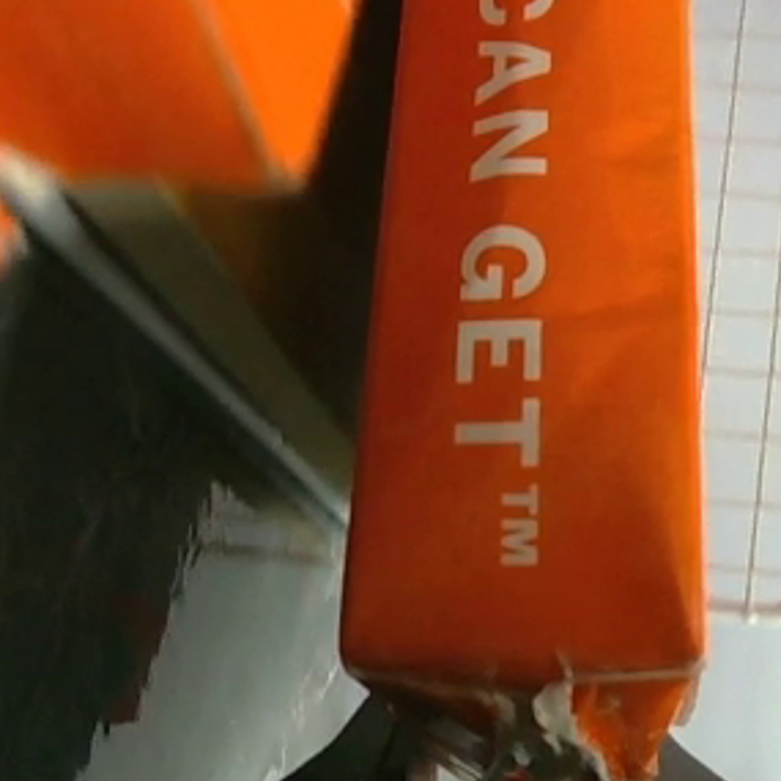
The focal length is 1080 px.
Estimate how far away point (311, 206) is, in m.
0.110
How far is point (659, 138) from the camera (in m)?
0.080
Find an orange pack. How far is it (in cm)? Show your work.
Location: (524, 571)
Edge pixels: (371, 364), (697, 364)
Apparent size = 697 - 371 = 326 px
True size ≈ 2.3 cm
Distance = focal length * true size / apparent size = 1080 * 2.3 / 326 = 7.6 cm
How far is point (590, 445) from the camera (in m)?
0.073
